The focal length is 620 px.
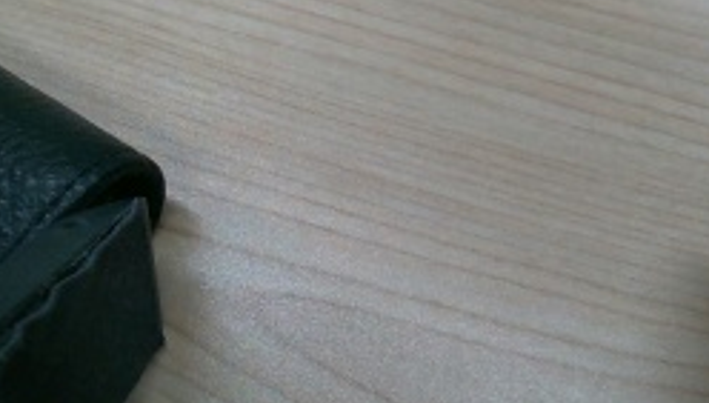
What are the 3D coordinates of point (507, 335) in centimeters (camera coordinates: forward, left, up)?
(9.6, -2.4, -2.1)

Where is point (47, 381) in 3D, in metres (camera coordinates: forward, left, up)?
(0.063, 0.030, -0.018)

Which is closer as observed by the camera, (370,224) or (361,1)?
(370,224)

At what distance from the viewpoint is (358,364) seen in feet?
0.314

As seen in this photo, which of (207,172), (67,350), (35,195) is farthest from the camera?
(207,172)

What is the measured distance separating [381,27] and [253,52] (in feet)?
0.085

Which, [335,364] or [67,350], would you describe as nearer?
[67,350]

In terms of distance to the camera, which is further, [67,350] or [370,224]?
[370,224]

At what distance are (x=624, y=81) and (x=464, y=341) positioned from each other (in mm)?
59

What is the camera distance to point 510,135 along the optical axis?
11.1cm

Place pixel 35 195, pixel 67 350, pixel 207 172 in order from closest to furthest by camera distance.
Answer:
pixel 67 350 → pixel 35 195 → pixel 207 172

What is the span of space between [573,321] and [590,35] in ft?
0.191

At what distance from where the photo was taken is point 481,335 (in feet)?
0.316

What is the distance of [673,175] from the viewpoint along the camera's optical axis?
0.346ft

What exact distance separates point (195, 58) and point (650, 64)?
0.290 feet

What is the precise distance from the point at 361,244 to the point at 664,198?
53 mm

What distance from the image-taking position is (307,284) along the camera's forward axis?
102mm

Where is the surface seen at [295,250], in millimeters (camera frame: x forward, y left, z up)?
(104, 9, -8)

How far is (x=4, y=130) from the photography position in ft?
0.315

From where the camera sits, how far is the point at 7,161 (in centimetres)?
9.3

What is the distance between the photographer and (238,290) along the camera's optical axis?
0.335 feet

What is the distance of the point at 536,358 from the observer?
0.094m
